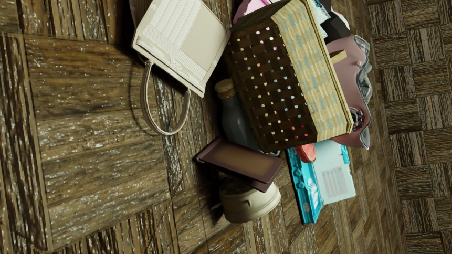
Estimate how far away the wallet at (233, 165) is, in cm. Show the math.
Endpoints: (205, 146), (274, 179)
Real size ≈ 11.7 cm
Size in the image = √((274 − 205)² + (179 − 146)²) = 76 px
Focal length ≈ 480 px
Distance = focal length × real size / size in the image = 480 × 11.7 / 76 = 73.9 cm
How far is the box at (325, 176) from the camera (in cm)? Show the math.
Endpoints: (290, 148), (308, 223)
Real size ≈ 18.4 cm
Size in the image = √((308 − 290)² + (223 − 148)²) = 77 px
Distance = focal length × real size / size in the image = 480 × 18.4 / 77 = 114.7 cm
